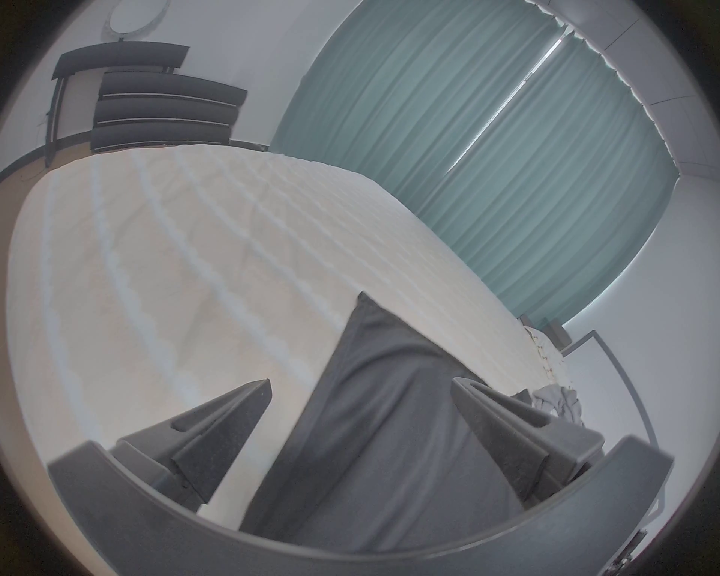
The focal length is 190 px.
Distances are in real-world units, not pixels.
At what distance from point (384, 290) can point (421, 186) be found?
1346 mm

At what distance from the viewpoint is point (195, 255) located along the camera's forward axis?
0.166 meters

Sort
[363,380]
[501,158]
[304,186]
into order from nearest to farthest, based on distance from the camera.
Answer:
[363,380], [304,186], [501,158]

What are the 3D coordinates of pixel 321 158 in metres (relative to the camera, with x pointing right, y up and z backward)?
(-0.339, 1.182, -1.559)

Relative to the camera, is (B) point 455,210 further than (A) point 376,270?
Yes

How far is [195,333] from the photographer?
4.97 inches

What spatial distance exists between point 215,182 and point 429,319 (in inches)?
18.03

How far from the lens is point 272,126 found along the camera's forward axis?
152.8 centimetres

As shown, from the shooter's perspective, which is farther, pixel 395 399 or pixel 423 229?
pixel 423 229

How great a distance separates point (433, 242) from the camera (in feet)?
2.943

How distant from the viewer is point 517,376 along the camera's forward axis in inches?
18.76

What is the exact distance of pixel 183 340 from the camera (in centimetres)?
11.7

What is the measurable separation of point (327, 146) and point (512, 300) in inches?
83.22

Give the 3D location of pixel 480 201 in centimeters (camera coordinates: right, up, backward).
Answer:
(89.9, 64.1, -121.8)

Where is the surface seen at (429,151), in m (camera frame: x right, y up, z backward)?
(0.526, 1.010, -1.211)

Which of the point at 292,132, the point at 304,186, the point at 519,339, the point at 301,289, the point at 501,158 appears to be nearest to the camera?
the point at 301,289

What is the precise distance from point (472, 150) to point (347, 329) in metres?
1.581

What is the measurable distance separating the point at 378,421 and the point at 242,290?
18.7cm

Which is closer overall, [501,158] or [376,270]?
[376,270]

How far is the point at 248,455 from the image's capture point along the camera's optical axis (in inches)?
3.83

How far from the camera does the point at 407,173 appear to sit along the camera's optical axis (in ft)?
4.404

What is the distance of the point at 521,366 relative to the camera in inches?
22.23

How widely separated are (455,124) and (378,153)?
627mm
